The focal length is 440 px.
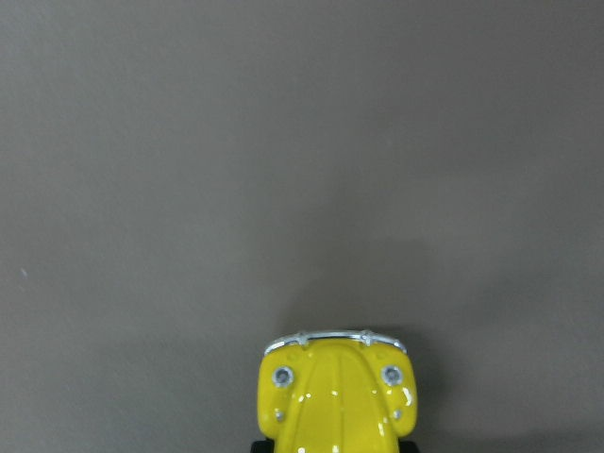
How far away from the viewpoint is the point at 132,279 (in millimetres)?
155

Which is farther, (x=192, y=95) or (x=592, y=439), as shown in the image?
(x=592, y=439)

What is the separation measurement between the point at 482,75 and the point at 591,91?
0.127 ft

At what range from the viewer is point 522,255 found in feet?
0.519

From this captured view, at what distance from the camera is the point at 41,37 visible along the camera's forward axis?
136 millimetres

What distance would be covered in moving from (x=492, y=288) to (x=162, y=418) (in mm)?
132

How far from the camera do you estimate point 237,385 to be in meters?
0.164

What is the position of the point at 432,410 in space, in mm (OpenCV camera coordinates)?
(51, 71, 170)

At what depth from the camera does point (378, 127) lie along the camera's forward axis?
14.5 centimetres

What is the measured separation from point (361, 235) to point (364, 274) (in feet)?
0.048

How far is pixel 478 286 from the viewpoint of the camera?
0.526 feet

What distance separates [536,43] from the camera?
0.466 ft

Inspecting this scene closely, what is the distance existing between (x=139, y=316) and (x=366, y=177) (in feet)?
0.311

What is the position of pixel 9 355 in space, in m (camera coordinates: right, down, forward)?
(-0.105, 0.046, 0.157)

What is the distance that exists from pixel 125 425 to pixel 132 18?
0.144m

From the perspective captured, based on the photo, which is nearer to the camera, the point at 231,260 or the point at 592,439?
the point at 231,260

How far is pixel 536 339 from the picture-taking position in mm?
166

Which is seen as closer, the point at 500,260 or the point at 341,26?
the point at 341,26

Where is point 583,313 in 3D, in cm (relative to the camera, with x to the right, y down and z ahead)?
(10.6, 3.2, 16.5)

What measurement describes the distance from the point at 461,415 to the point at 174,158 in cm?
14.4

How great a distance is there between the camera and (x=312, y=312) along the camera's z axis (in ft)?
0.521
